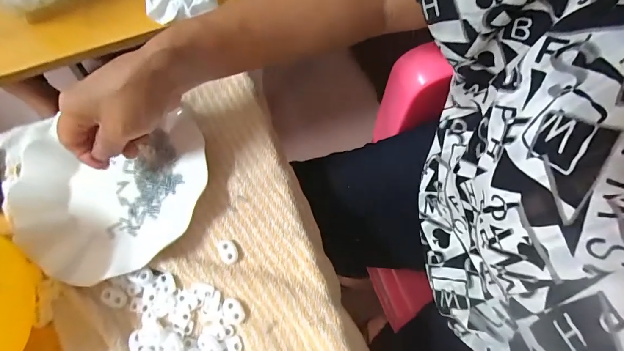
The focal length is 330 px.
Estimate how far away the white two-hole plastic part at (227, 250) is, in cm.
30.3
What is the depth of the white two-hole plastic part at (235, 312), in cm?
28.5
